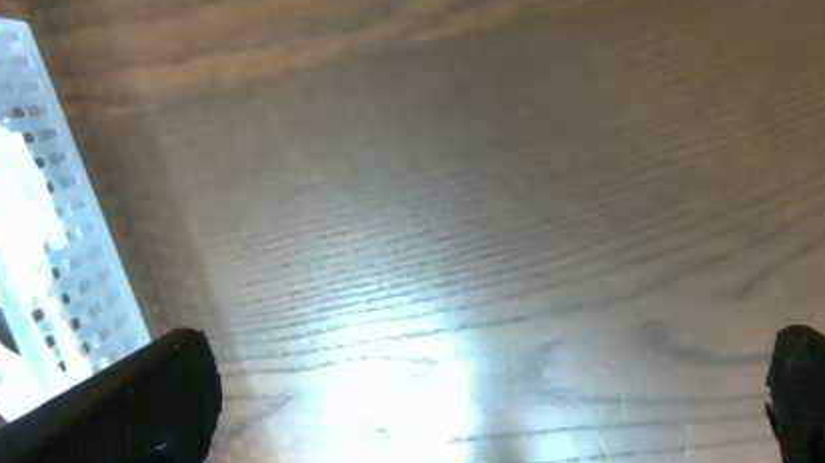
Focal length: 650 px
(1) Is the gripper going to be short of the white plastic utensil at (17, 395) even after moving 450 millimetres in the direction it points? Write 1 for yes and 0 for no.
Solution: 0
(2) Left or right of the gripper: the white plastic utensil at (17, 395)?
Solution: Left.
